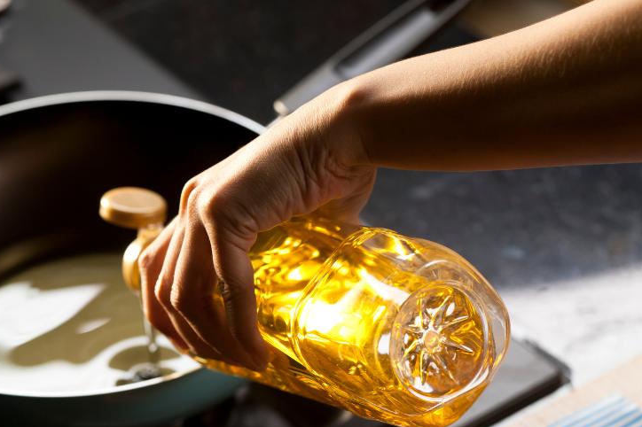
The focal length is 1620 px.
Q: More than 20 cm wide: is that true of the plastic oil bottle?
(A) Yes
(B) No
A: (B) No
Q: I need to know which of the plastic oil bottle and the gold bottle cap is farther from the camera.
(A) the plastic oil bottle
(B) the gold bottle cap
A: (B) the gold bottle cap
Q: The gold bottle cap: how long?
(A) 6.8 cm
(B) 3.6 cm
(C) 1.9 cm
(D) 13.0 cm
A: (B) 3.6 cm
